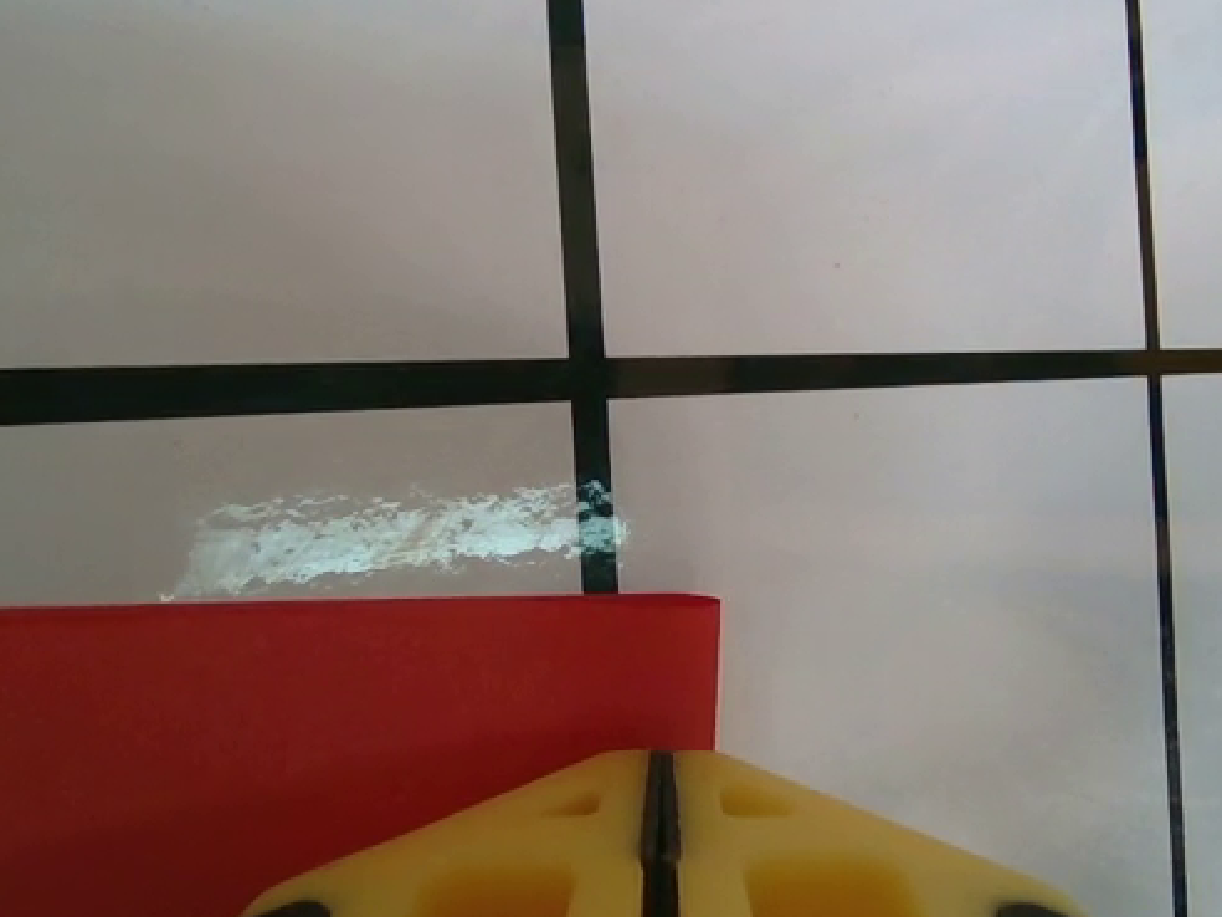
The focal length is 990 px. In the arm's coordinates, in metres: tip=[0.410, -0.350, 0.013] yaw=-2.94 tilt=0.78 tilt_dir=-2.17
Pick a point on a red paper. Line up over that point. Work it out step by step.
Red paper: pixel (85, 781)
Where the gripper would land: (640, 787)
Error right in the picture ≈ -0.047 m
Error up in the picture ≈ 0.008 m
Picture right, in the arm's axes = (cos(yaw), sin(yaw)) = (cos(-2.94), sin(-2.94)) = (-0.980, -0.200)
Picture up, in the arm's axes = (-sin(yaw), cos(yaw)) = (0.200, -0.980)
Move = error right * picture right + error up * picture up = -0.047 * (-0.980, -0.200) + 0.008 * (0.200, -0.980) = (0.048, 0.002) m
New position = tip + move = (0.410, -0.350) + (0.048, 0.002) = (0.458, -0.348) m
Length of the move = sqrt(0.048^2 + 0.002^2) = 0.048 m
Already lined up (within 0.02 m)? 0.048 >= 0.02, so no
